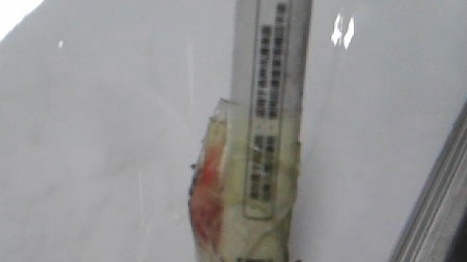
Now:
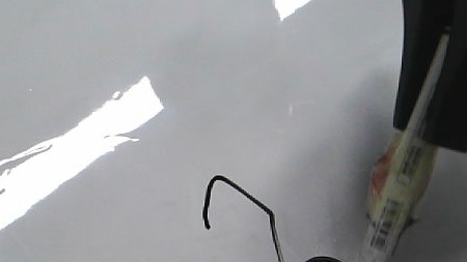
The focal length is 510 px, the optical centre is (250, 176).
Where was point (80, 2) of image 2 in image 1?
out of view
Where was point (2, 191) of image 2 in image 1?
out of view
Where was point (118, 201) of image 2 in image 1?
out of view
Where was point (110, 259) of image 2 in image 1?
out of view
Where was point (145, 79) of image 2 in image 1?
out of view
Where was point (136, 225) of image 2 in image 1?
out of view
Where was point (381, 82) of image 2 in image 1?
out of view
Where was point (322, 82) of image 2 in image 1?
out of view
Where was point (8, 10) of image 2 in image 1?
out of view
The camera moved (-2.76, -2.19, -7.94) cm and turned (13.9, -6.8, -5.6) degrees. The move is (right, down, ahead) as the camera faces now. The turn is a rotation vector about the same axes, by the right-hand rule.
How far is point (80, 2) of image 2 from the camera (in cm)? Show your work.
Same point in image 1: out of view, so can't triangulate
Depth ≈ 27.8 cm
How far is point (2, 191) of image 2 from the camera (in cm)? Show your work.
Same point in image 1: out of view, so can't triangulate
Depth ≈ 22.4 cm
